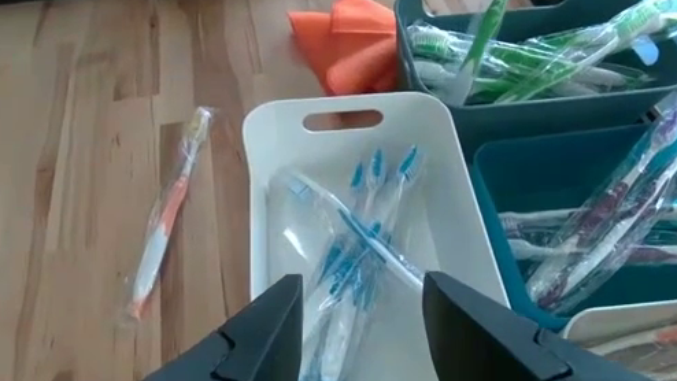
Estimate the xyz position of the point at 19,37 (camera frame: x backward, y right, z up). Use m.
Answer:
(-0.461, -0.335, 0.160)

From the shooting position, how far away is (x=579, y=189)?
1.100 feet

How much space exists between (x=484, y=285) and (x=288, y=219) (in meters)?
0.152

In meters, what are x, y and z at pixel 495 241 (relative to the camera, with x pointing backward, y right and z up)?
(-0.264, 0.093, -0.031)

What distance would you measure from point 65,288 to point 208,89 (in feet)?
0.699

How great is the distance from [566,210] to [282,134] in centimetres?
20.9

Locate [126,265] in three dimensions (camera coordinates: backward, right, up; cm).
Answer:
(-31.8, -15.5, -5.5)

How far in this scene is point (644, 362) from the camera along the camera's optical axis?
0.247 m

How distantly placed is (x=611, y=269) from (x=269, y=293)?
0.258m

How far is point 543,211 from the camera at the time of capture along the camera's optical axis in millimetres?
329

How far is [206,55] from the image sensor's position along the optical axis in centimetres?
44.8

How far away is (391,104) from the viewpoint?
0.315 meters

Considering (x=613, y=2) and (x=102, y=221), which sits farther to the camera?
(x=613, y=2)

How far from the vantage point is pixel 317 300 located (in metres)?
0.270

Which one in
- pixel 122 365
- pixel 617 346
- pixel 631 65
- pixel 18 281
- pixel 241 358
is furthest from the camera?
pixel 631 65

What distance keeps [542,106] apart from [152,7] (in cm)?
41.6

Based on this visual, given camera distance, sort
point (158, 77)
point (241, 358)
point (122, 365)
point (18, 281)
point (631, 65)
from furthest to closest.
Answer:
point (158, 77) → point (631, 65) → point (18, 281) → point (122, 365) → point (241, 358)

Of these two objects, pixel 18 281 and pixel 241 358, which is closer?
pixel 241 358

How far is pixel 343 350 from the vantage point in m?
0.257

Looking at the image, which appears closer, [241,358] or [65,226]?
[241,358]

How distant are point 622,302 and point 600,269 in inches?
1.19

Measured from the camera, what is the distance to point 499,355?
0.221 ft

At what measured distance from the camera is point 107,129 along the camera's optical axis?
391mm
